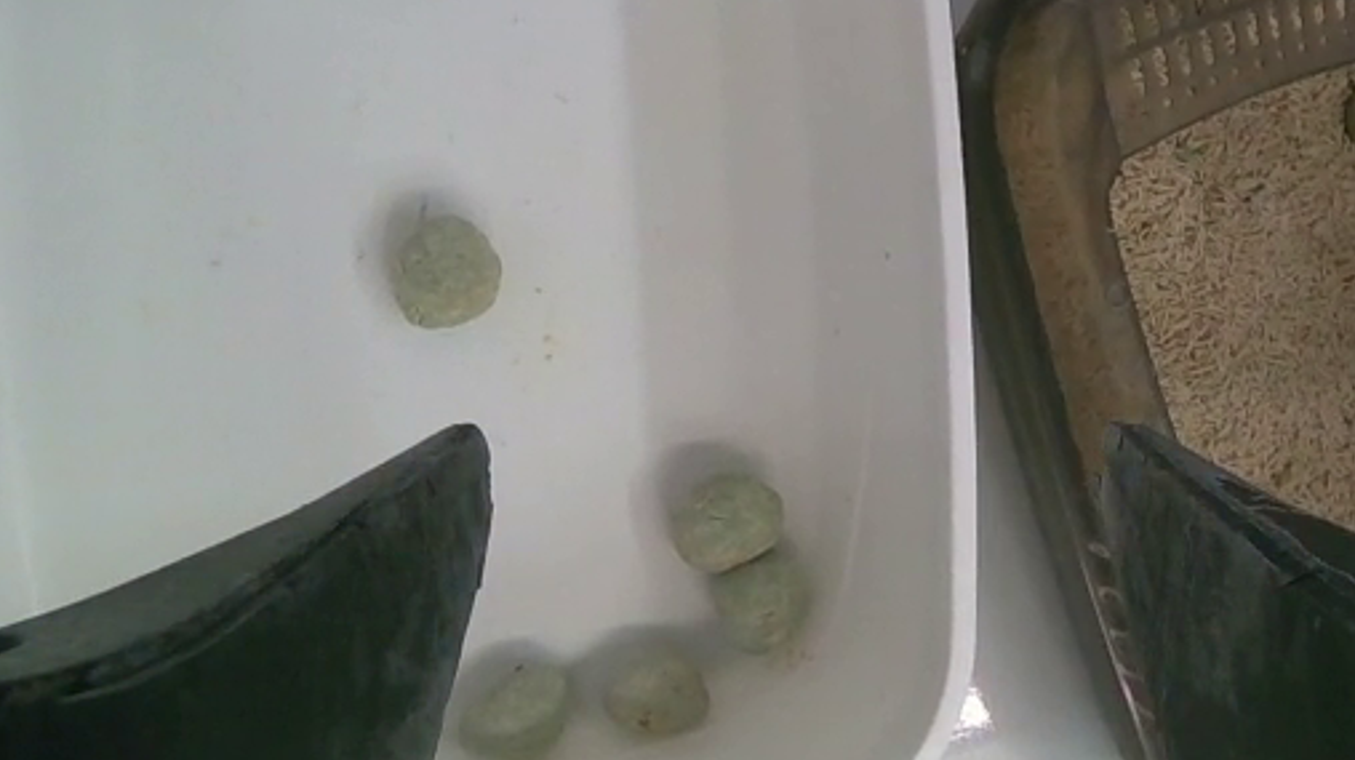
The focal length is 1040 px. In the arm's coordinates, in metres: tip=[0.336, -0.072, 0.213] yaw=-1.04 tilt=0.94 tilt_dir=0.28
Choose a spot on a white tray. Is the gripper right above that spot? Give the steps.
White tray: at (921, 212)
Spot straight below the gripper: (606, 391)
Gap right in the image ≈ 0.081 m
Gap up in the image ≈ 0.052 m
Image right, in the arm's axes = (cos(yaw), sin(yaw)) = (cos(-1.04), sin(-1.04)) = (0.506, -0.862)
Image up, in the arm's axes = (-sin(yaw), cos(yaw)) = (0.862, 0.506)
Move = gap right · image right + gap up · image up = 0.081 · (0.506, -0.862) + 0.052 · (0.862, 0.506) = (0.086, -0.044) m
Target = tip + move = (0.336, -0.072) + (0.086, -0.044) = (0.422, -0.116) m
Distance to move = √(0.086² + (-0.044)²) = 0.097 m
Lined up (within 0.02 m)? 0.097 ≥ 0.02, so no
